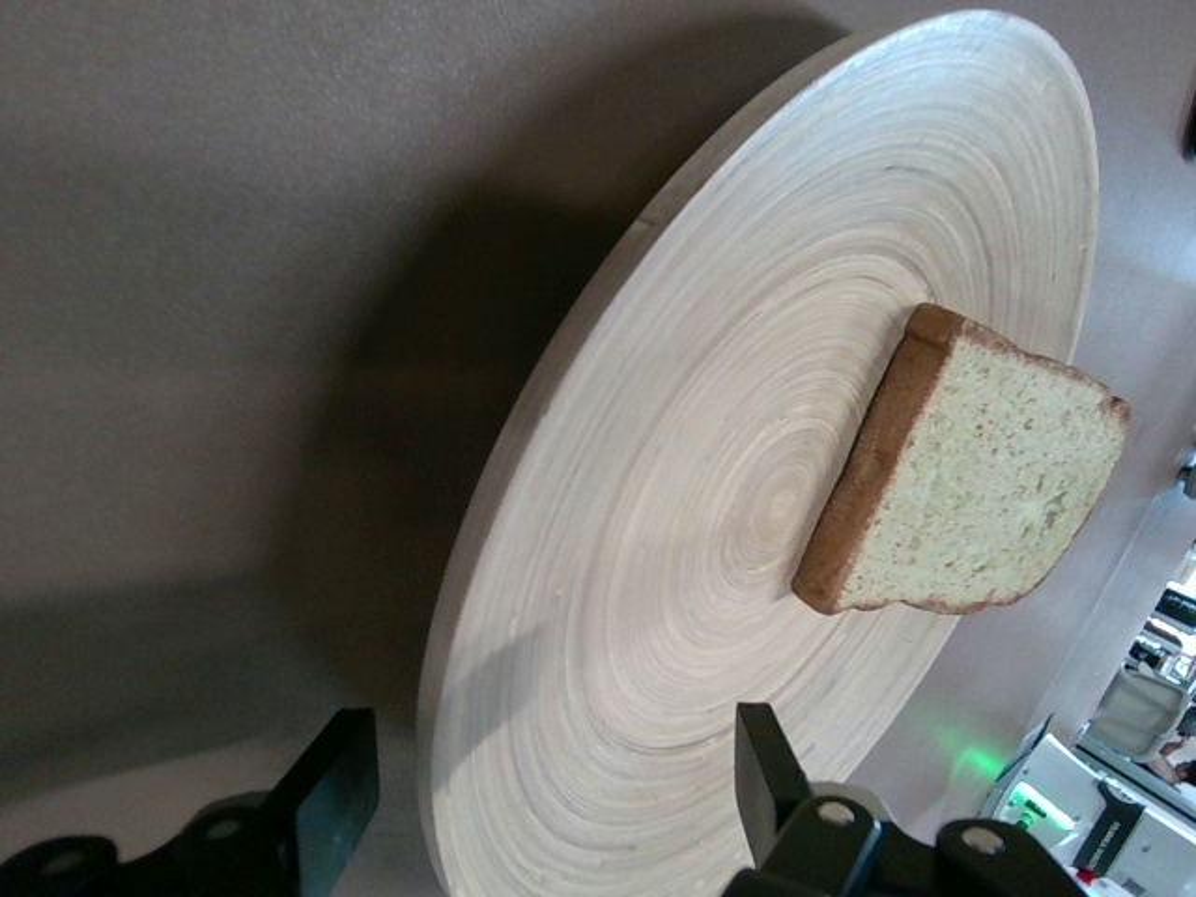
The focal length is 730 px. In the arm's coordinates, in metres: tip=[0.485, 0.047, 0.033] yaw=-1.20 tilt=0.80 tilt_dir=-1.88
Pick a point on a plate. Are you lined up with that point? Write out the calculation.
Plate: pixel (653, 563)
Where the gripper would land if it went straight down: (528, 697)
Gap right in the picture ≈ 0.054 m
Gap up in the picture ≈ 0.001 m
Picture right, in the arm's axes = (cos(yaw), sin(yaw)) = (cos(-1.20), sin(-1.20)) = (0.362, -0.932)
Picture up, in the arm's axes = (-sin(yaw), cos(yaw)) = (0.932, 0.362)
Move = gap right * picture right + gap up * picture up = 0.054 * (0.362, -0.932) + 0.001 * (0.932, 0.362) = (0.020, -0.050) m
Target = tip + move = (0.485, 0.047) + (0.020, -0.050) = (0.505, -0.003) m
Length of the move = sqrt(0.020^2 + (-0.050)^2) = 0.054 m
Lined up (within 0.02 m)? 0.054 >= 0.02, so no
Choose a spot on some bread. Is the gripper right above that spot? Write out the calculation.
Bread: pixel (974, 466)
Where the gripper would land if it went straight down: (528, 697)
Gap right in the picture ≈ 0.192 m
Gap up in the picture ≈ -0.009 m, ignoring height (the point only appears above the landing spot because of the viewpoint)
Picture right, in the arm's axes = (cos(yaw), sin(yaw)) = (cos(-1.20), sin(-1.20)) = (0.362, -0.932)
Picture up, in the arm's axes = (-sin(yaw), cos(yaw)) = (0.932, 0.362)
Move = gap right * picture right + gap up * picture up = 0.192 * (0.362, -0.932) + (-0.009) * (0.932, 0.362) = (0.061, -0.182) m
Target = tip + move = (0.485, 0.047) + (0.061, -0.182) = (0.546, -0.135) m
Length of the move = sqrt(0.061^2 + (-0.182)^2) = 0.192 m
Lined up (within 0.02 m)? 0.192 >= 0.02, so no
